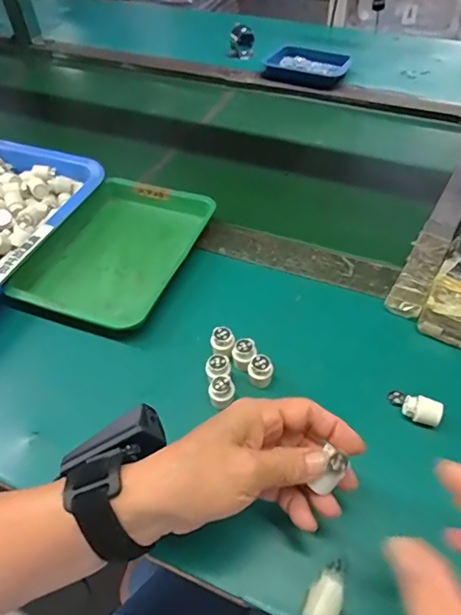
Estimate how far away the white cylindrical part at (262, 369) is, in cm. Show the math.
Opposite edges: (260, 353), (260, 389)
Real size ≈ 3.1 cm
Apparent size = 389 - 353 = 36 px
Focal length ≈ 450 px
Depth = focal length · real size / apparent size = 450 · 3.1 / 36 = 38.8 cm
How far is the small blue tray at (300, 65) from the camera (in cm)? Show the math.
Opposite edges: (265, 61), (345, 74)
Real size ≈ 15.7 cm
Apparent size = √((345 - 265)² + (74 - 61)²) = 81 px
Depth = focal length · real size / apparent size = 450 · 15.7 / 81 = 87.2 cm
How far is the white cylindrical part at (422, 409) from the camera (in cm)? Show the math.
Opposite edges: (403, 403), (442, 418)
Real size ≈ 3.5 cm
Apparent size = √((442 - 403)² + (418 - 403)²) = 42 px
Depth = focal length · real size / apparent size = 450 · 3.5 / 42 = 37.5 cm
